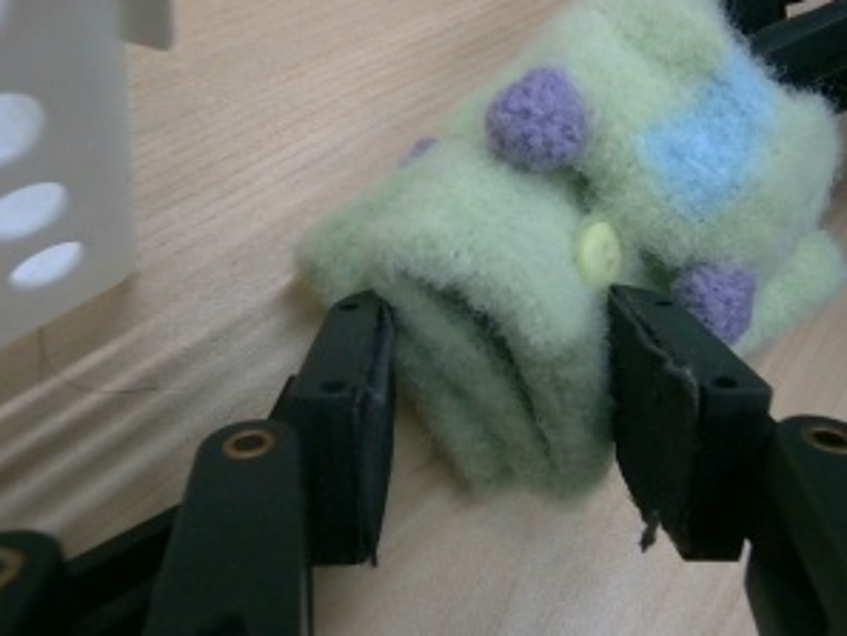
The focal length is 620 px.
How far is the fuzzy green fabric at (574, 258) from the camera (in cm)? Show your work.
Actual size: about 9.0 cm
Edges: (420, 404), (767, 78)
Size in the image = sqrt((767 - 420)^2 + (404 - 78)^2) = 476 px
Depth = focal length * actual size / size in the image = 620 * 9.0 / 476 = 11.7 cm
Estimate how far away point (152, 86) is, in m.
0.122
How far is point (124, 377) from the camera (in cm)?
10.0
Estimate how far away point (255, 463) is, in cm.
6.2
